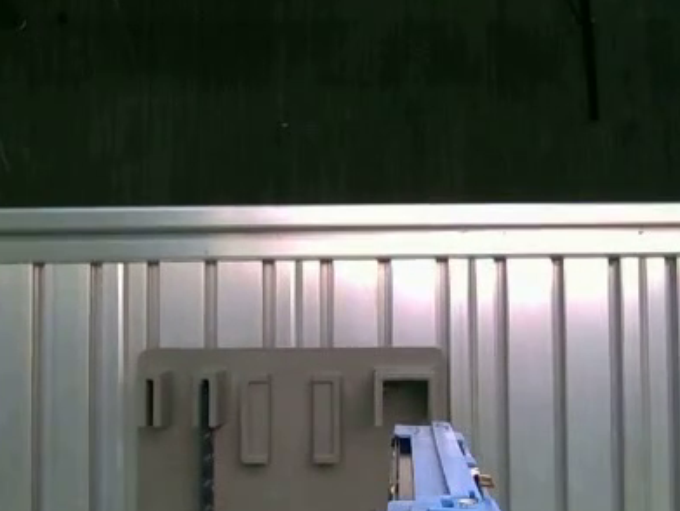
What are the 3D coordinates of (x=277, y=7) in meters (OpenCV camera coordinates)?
(-0.115, -0.469, 1.346)

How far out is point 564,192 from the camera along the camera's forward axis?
126.4cm

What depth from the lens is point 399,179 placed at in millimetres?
1290

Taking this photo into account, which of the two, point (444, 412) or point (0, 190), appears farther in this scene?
point (0, 190)

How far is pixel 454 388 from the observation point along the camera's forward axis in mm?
460

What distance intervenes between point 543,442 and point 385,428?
0.357ft

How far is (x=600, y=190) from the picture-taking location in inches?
49.57

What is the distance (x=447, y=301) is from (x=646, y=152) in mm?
967

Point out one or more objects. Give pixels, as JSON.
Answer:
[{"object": "disk", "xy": [440, 501]}]

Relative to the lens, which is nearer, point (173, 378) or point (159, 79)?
point (173, 378)

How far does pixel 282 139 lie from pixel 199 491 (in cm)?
94.7

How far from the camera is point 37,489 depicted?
1.555 ft

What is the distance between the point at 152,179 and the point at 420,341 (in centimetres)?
97.5

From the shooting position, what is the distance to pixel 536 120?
4.205ft

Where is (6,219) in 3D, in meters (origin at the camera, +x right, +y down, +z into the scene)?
(-0.227, -0.024, 0.493)

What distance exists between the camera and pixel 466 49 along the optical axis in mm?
1306

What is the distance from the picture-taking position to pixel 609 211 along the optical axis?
0.462 m

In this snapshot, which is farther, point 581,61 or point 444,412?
point 581,61
